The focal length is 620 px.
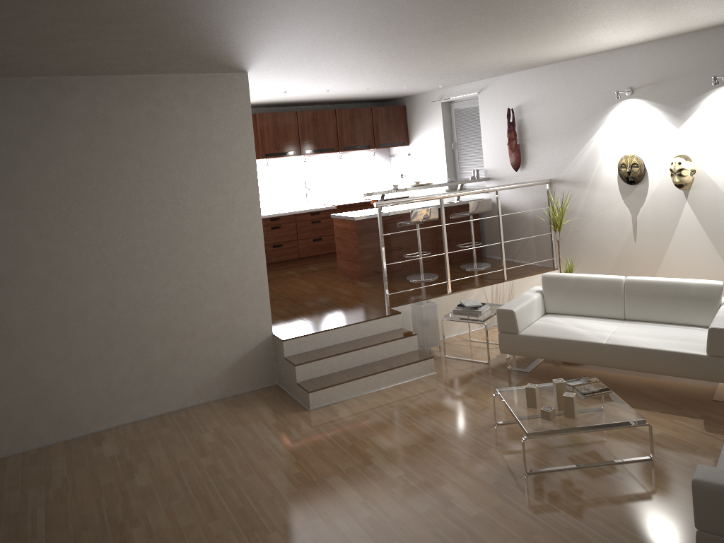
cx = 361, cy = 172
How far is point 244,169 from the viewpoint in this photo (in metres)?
5.47

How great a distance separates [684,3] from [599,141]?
2.53m

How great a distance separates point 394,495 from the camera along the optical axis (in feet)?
11.8

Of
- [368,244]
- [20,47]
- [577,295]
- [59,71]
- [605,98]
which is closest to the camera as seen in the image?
[20,47]

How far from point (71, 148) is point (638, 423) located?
4.42 meters

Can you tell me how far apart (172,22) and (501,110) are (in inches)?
206

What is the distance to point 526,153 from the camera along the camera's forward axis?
7.48 meters

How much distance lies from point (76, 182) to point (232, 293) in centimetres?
158

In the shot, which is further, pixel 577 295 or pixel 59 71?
pixel 577 295

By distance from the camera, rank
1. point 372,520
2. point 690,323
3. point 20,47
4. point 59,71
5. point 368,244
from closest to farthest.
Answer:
point 372,520 < point 20,47 < point 59,71 < point 690,323 < point 368,244

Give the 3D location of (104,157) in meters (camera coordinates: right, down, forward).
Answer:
(-2.05, -0.12, 4.94)

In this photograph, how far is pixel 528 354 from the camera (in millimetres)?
5128

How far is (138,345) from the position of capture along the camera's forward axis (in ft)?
16.5

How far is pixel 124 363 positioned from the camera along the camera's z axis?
498 centimetres

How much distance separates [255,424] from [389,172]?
19.8 ft

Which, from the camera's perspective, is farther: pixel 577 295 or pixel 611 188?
pixel 611 188

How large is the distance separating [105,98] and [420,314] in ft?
11.2

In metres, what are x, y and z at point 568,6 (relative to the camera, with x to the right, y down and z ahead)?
(1.29, -1.04, 3.87)

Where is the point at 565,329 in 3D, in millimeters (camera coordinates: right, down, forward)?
(1674, 1296, 5098)

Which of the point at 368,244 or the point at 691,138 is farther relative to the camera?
the point at 368,244

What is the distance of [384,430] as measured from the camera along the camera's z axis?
4455 mm

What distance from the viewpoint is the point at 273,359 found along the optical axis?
5.57 meters

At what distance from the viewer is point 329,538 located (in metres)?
3.26
